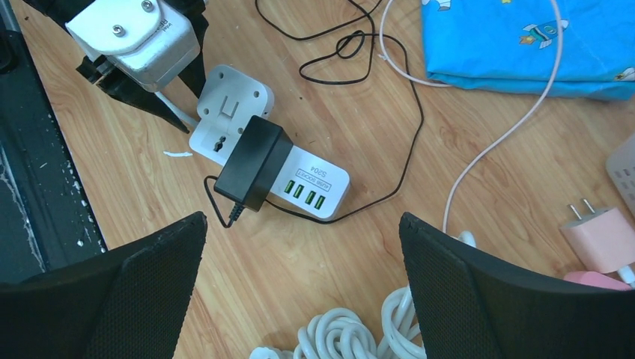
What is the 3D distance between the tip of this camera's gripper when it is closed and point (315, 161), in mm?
152

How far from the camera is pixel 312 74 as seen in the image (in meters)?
0.348

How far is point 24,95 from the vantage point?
38.4 cm

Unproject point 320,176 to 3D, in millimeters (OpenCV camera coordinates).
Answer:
(5, -1, 293)

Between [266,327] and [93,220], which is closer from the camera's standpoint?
[266,327]

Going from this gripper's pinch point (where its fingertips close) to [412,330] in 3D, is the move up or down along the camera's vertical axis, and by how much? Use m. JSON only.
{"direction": "down", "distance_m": 0.104}

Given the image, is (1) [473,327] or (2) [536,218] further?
(2) [536,218]

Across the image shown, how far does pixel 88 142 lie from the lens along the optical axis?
1.187 feet

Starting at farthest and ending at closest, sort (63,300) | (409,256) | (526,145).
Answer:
(526,145)
(409,256)
(63,300)

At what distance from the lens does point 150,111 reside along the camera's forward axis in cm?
26.5

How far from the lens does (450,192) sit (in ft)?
1.003

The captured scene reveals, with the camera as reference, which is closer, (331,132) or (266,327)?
(266,327)

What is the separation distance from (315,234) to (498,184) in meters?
0.180

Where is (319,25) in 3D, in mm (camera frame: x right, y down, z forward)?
(5, -171, 359)

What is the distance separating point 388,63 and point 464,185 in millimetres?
148

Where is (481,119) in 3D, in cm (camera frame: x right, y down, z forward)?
(16.6, -5.8, 31.7)

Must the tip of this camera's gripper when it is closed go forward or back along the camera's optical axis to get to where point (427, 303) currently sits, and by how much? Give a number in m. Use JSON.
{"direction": "back", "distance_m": 0.037}

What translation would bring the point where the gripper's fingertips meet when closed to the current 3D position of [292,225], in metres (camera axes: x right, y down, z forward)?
(-0.016, 0.028, 0.169)

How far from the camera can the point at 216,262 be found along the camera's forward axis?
0.319m

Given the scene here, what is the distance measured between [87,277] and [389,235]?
26.4cm

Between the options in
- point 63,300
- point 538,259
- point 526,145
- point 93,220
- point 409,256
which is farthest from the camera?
point 93,220

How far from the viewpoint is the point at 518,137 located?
0.310 metres

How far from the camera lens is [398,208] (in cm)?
31.0

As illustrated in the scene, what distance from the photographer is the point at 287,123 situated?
1.115 ft

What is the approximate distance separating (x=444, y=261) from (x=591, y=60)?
0.315m

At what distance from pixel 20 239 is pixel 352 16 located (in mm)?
434

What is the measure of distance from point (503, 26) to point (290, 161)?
244 millimetres
